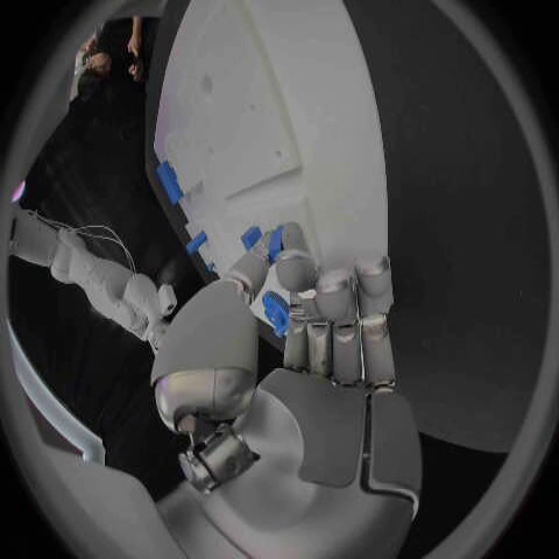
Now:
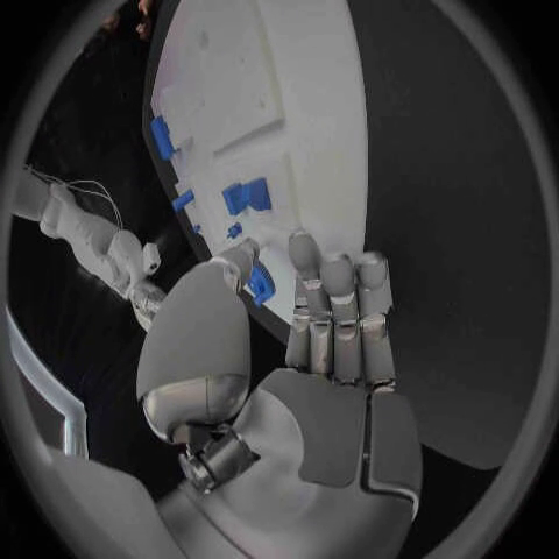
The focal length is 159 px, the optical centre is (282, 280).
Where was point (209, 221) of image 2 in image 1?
[224, 262]
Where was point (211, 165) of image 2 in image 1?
[224, 209]
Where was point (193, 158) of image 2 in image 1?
[204, 202]
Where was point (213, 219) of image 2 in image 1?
[229, 260]
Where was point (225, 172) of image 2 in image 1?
[240, 217]
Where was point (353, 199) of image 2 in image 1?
[375, 239]
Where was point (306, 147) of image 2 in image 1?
[326, 192]
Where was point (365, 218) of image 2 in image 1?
[386, 255]
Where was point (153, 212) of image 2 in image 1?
[163, 250]
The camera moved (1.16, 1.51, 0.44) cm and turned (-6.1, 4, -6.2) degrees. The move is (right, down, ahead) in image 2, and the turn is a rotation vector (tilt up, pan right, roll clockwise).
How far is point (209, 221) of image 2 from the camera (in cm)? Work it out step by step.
Match in image 1: (224, 262)
Lens distortion: too large to triangulate
Estimated depth: about 25.1 cm
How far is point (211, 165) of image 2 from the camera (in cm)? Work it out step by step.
Match in image 1: (224, 209)
Lens distortion: too large to triangulate
Estimated depth: about 16.4 cm
